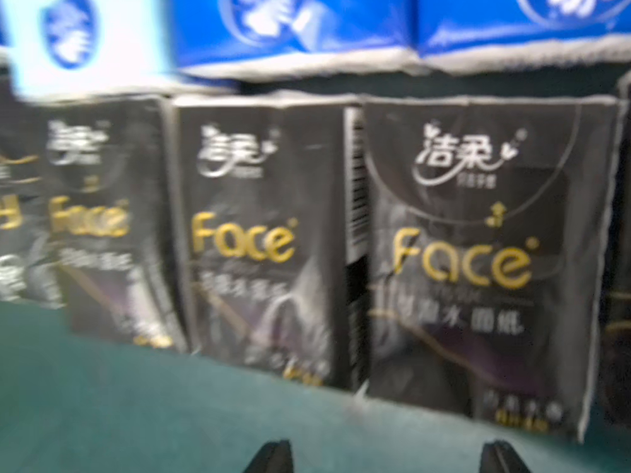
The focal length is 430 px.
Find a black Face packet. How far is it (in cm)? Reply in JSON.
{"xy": [490, 172], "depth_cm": 7.7}
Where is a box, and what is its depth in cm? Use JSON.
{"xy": [267, 154], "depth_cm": 9.0}
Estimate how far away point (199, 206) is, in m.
0.10
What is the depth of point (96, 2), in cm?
8.9
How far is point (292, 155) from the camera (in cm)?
8.8
